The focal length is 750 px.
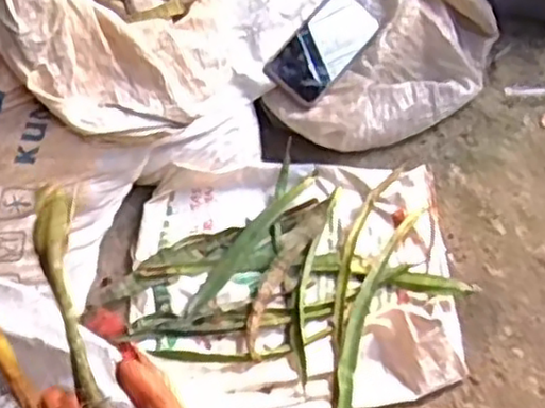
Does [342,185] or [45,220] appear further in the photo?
[342,185]

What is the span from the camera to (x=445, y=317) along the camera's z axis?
785 millimetres

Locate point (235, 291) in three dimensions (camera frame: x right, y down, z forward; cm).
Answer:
(-4.0, 9.3, 81.6)

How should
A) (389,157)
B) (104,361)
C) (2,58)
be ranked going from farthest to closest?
(389,157) → (104,361) → (2,58)

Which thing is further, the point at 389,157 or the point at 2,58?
the point at 389,157

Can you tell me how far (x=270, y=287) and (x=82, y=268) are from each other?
20.0 centimetres

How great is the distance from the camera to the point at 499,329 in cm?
83.0

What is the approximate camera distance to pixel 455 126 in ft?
3.211

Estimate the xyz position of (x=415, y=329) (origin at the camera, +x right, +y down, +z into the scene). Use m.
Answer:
(0.141, 0.123, 0.777)

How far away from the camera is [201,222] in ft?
2.839

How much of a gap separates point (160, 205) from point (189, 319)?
0.473 feet

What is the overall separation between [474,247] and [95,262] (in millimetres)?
426

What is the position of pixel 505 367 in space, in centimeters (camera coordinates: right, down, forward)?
(23.5, 16.4, 80.6)

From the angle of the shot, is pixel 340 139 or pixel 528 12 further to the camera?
pixel 528 12

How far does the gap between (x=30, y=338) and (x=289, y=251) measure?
292mm

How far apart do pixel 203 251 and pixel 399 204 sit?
0.237 meters

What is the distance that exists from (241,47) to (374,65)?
0.570ft

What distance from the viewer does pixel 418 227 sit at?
880 millimetres

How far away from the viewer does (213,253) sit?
844 mm

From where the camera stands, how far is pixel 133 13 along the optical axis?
775 millimetres

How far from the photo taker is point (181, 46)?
2.454ft

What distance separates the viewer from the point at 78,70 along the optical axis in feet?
2.231

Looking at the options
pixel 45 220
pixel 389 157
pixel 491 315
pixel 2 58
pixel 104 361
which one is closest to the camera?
pixel 45 220
